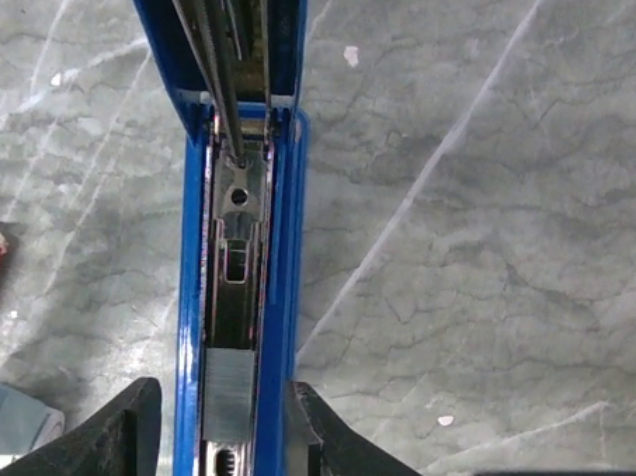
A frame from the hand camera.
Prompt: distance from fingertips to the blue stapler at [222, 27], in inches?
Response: 3.2 inches.

